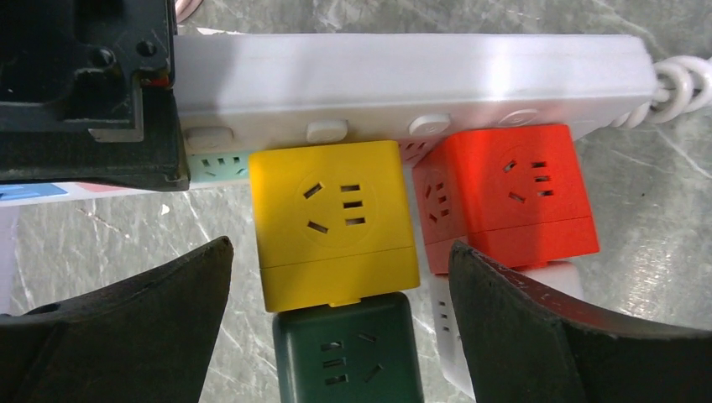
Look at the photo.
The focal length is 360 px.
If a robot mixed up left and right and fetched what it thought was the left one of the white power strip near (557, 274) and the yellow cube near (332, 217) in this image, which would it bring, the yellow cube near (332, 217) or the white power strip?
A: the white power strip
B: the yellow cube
A
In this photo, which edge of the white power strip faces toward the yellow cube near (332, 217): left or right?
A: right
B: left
B
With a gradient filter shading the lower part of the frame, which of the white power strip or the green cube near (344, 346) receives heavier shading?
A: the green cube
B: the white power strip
A
